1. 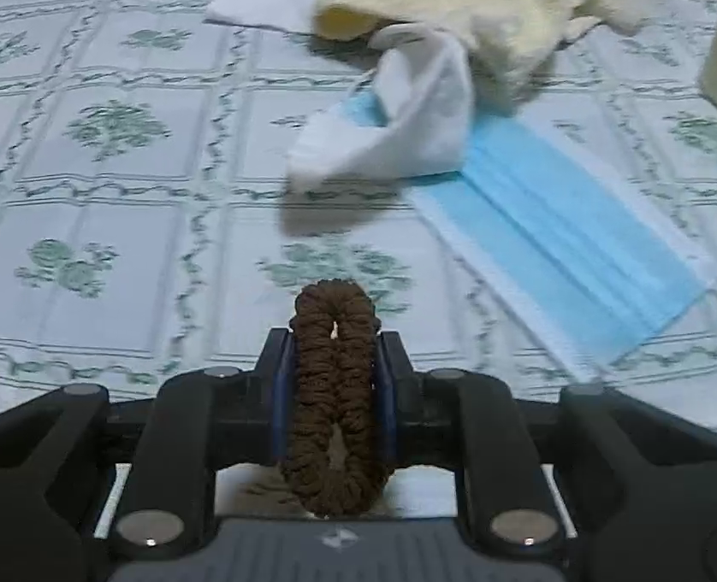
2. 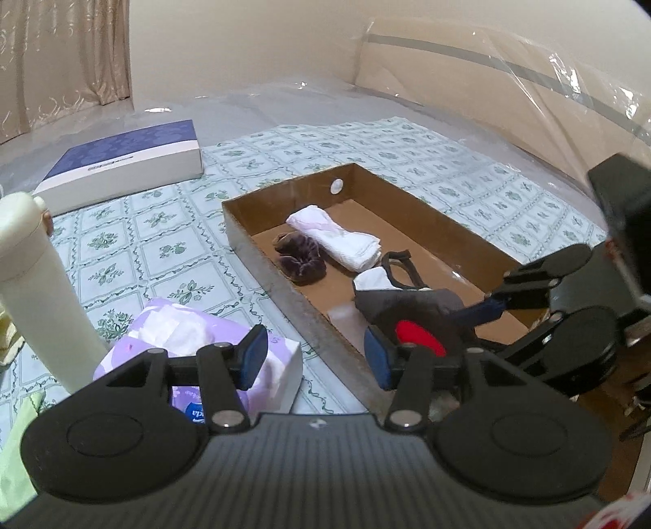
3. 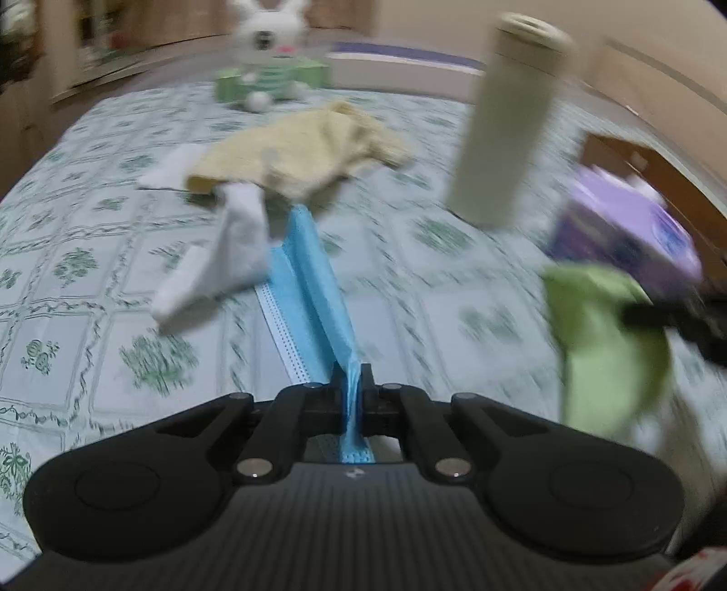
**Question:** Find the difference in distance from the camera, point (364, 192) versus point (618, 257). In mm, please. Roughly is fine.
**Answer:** 84

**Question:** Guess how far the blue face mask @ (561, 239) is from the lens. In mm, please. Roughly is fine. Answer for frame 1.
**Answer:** 241

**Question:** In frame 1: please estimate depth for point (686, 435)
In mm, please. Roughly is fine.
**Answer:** 82

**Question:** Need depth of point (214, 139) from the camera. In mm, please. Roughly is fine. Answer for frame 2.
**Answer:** 679

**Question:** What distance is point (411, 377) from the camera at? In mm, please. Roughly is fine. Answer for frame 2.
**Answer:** 79

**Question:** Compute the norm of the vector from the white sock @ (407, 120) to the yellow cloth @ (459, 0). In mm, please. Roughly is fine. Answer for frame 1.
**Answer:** 117

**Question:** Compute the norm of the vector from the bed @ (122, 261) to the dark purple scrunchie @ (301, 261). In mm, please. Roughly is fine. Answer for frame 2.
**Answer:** 240

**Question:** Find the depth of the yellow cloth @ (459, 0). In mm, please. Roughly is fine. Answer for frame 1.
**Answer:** 301

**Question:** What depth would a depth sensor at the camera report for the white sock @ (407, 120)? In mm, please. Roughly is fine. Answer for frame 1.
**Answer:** 228

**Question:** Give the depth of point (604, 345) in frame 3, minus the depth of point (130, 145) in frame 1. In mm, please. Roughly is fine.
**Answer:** -107

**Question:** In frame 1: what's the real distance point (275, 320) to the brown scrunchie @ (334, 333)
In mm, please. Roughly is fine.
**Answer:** 63

